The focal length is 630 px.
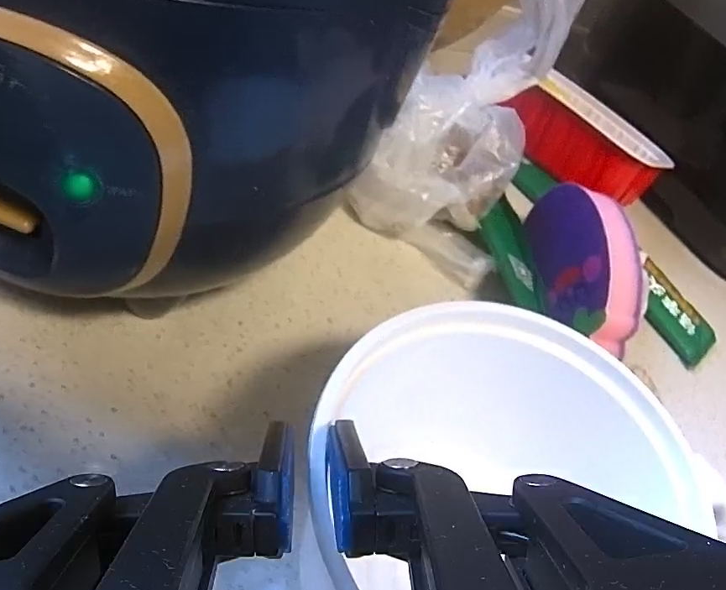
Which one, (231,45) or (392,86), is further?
(392,86)

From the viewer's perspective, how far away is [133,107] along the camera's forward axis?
5.85 inches

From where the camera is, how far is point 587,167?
43.9cm

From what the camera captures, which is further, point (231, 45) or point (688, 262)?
point (688, 262)

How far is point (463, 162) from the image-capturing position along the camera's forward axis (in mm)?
340

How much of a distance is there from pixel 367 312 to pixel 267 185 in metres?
0.128

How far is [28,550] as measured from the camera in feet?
0.220

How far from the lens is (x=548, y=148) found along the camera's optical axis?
45.6cm

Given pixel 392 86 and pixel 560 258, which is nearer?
pixel 392 86

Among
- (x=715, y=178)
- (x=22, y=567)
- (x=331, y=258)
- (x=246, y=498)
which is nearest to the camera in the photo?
(x=22, y=567)

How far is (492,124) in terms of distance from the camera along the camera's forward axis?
1.118 feet

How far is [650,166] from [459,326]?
308 mm

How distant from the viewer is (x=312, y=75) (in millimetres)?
176

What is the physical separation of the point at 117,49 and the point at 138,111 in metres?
0.017

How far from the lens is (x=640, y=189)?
18.26 inches

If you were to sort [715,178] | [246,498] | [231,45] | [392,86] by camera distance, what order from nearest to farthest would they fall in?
[246,498] < [231,45] < [392,86] < [715,178]

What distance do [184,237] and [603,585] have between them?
0.161 metres

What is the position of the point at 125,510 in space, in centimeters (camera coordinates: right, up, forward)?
(-3.6, -3.4, 8.8)

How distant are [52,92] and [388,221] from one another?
8.89 inches

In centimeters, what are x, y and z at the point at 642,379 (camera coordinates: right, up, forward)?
(17.7, -5.3, 36.7)

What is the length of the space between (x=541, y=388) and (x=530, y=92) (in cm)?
30.6

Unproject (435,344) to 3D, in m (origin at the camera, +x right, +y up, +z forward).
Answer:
(0.023, -0.016, 0.202)

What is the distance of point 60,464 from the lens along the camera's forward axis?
0.663ft
